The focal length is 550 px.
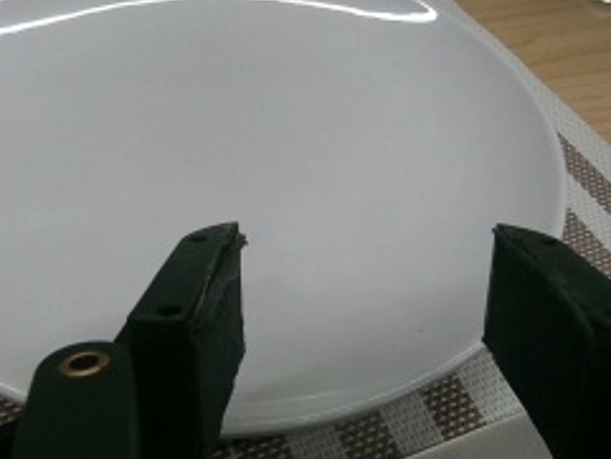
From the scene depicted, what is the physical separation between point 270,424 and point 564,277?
60 mm

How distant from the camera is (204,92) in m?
0.191

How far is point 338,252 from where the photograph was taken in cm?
15.1

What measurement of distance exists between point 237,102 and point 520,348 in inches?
5.26

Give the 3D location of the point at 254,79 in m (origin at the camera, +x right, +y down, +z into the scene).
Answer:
(-0.018, -0.054, 0.198)

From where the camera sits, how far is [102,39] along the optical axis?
202mm

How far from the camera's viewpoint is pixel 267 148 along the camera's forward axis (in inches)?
6.94

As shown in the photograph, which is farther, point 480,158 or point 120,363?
point 480,158

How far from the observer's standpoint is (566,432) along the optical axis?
7.3 centimetres

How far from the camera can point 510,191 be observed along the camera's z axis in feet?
0.535

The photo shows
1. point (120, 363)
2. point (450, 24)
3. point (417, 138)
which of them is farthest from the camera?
point (450, 24)

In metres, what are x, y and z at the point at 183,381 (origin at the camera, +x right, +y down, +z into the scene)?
(-0.015, 0.019, 0.070)

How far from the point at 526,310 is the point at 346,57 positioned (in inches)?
5.87

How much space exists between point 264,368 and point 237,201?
0.055m

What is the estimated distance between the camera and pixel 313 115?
0.189 meters

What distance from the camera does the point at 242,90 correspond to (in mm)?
194

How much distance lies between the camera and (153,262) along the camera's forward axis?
0.471 ft

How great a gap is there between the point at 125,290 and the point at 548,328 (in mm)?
99

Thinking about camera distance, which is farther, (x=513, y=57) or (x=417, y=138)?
(x=513, y=57)

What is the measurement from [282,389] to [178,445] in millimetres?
50

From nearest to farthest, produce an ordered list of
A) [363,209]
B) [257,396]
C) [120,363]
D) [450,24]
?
[120,363] → [257,396] → [363,209] → [450,24]

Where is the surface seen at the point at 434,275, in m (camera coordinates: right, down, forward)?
(0.035, 0.012, 0.147)
